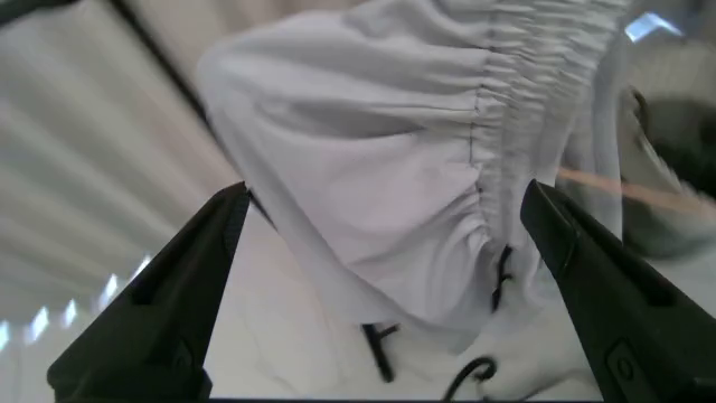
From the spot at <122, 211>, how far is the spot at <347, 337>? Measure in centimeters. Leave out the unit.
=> 99.7
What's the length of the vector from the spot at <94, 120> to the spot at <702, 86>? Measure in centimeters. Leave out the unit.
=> 182.8
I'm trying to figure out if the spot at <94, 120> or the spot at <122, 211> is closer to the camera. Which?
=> spot at <94, 120>
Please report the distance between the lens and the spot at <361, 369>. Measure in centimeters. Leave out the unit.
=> 116.0
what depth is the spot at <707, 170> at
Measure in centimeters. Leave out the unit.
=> 107.0
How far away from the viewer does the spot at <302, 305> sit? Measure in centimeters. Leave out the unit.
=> 134.9
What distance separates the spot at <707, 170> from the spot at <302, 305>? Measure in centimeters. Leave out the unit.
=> 136.4
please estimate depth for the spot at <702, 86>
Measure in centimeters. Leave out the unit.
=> 102.1
